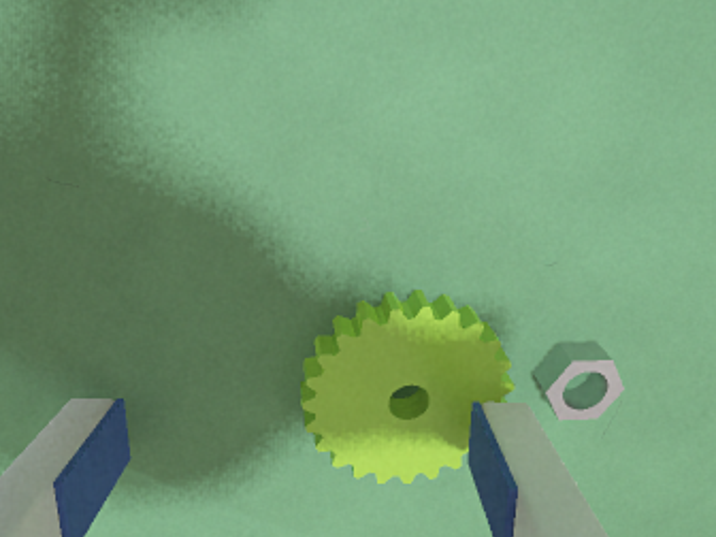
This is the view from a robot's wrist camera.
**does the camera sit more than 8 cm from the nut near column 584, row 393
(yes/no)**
Yes

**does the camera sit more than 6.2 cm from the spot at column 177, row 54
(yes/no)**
Yes

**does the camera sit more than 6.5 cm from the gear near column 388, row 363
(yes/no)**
Yes

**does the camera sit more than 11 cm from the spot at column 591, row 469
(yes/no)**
Yes

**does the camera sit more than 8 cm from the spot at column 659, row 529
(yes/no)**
Yes

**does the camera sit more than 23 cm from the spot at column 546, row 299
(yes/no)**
No

